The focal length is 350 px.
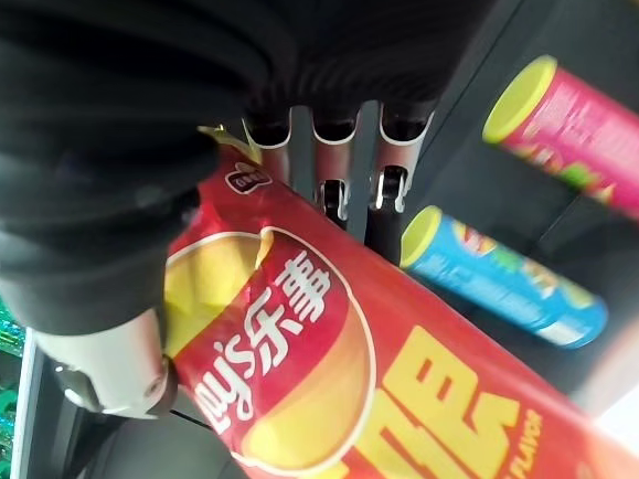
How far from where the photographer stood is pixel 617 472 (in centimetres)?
8.6

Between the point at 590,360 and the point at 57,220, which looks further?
the point at 590,360

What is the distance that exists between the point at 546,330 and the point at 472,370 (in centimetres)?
34.6

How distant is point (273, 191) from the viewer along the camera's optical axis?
4.30 inches

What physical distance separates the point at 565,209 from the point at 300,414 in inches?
21.26

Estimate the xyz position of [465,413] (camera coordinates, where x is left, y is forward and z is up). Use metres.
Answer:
(-0.036, 0.086, -0.043)

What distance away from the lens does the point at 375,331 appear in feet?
0.301

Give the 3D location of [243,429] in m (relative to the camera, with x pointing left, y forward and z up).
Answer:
(0.019, 0.083, -0.047)

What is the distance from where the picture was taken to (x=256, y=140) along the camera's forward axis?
0.404ft

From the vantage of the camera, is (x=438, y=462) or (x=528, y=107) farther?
(x=528, y=107)

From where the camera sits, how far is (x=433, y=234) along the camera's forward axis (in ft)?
1.133

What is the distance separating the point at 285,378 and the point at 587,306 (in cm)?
38.7

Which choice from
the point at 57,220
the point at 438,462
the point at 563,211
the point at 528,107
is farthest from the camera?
the point at 563,211

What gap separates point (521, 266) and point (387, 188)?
27.5 cm

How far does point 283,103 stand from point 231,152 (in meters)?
0.027

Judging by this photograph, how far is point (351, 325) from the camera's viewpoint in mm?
91

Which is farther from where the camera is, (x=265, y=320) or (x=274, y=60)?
(x=265, y=320)

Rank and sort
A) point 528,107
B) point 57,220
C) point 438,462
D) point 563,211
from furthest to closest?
1. point 563,211
2. point 528,107
3. point 438,462
4. point 57,220

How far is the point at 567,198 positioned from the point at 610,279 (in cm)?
15.1

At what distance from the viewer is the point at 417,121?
120mm

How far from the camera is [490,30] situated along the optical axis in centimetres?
43.0

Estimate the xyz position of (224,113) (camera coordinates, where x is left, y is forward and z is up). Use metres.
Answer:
(0.017, 0.063, 0.023)

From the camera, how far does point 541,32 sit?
425 millimetres
